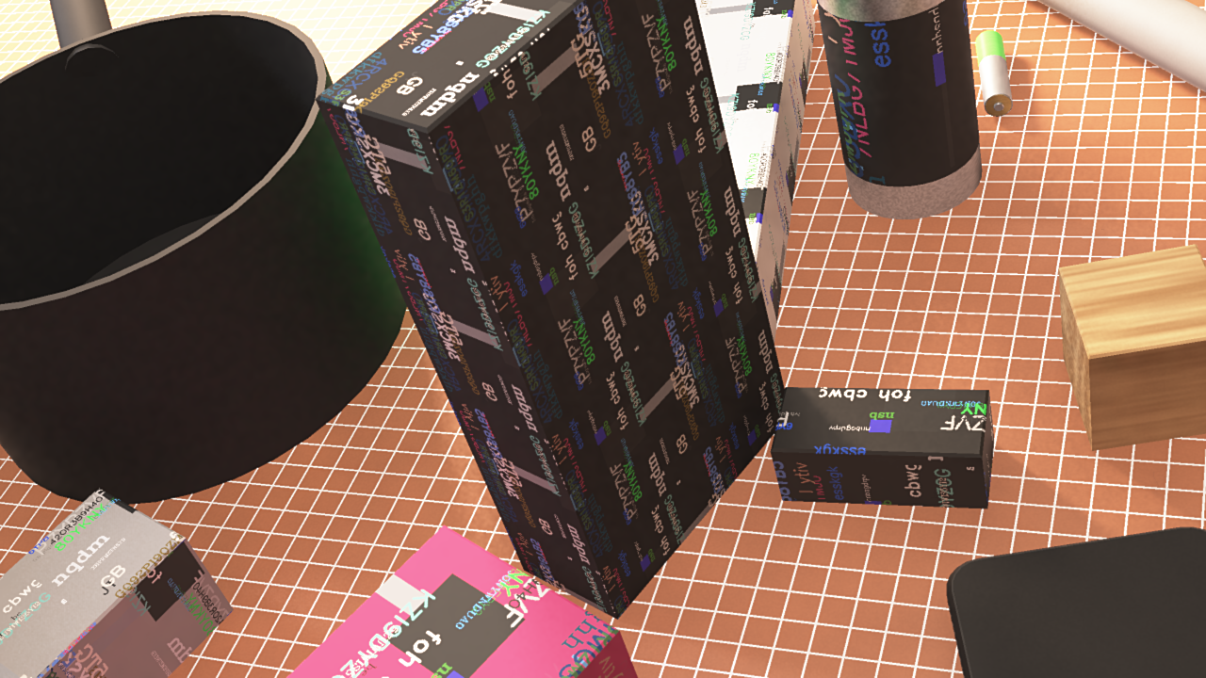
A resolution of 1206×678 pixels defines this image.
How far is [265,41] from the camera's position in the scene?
0.571 meters

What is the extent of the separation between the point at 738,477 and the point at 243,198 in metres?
0.179

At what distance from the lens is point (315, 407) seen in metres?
0.527

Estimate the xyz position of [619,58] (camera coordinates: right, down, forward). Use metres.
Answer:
(0.004, -0.068, 0.365)

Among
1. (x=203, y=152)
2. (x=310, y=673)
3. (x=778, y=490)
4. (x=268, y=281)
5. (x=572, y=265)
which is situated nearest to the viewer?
(x=310, y=673)

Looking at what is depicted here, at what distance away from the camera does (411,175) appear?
34.1 centimetres

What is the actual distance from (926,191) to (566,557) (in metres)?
0.194

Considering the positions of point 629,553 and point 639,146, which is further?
point 629,553

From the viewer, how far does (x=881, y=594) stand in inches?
16.69

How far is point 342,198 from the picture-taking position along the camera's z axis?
518 millimetres

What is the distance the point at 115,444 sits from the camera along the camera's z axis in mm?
505

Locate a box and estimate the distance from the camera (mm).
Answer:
(885, 446), 431 mm

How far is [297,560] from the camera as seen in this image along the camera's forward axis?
488 mm

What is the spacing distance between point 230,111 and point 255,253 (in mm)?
145

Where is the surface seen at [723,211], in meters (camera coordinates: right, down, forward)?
(0.033, -0.035, 0.418)

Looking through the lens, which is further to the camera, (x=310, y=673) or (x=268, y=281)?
(x=268, y=281)

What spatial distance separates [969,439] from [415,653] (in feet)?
0.566

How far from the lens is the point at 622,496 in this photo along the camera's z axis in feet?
1.384
